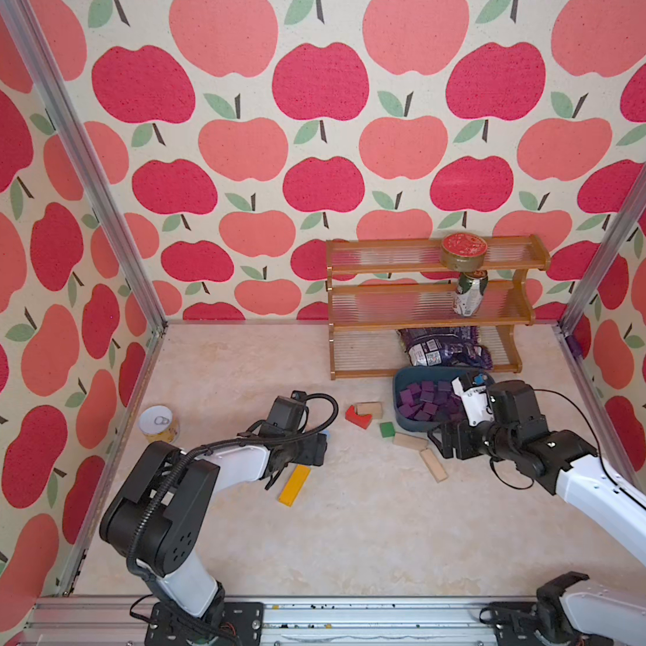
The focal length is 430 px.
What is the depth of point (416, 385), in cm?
105.6
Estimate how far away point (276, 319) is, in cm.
126.9
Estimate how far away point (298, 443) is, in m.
0.86
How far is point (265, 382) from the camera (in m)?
1.10
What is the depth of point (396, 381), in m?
1.03
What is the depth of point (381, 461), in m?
0.96
